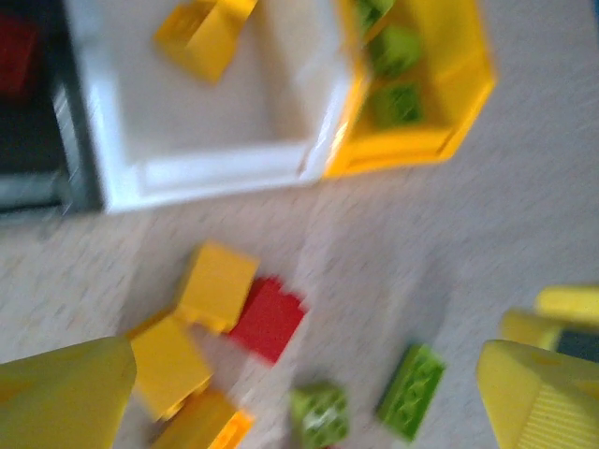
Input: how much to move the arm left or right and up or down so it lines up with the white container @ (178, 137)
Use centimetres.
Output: Left 8 centimetres and up 2 centimetres.
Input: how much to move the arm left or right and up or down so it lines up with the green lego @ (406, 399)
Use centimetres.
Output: Right 7 centimetres and down 16 centimetres.
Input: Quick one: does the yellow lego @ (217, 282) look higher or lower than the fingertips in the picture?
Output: Higher.
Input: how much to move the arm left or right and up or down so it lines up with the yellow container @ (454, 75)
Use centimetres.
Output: Right 10 centimetres and up 5 centimetres.
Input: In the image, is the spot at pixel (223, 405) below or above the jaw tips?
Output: Below.
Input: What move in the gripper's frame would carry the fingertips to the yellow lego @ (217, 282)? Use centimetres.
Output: Left 5 centimetres, down 4 centimetres and forward 9 centimetres.
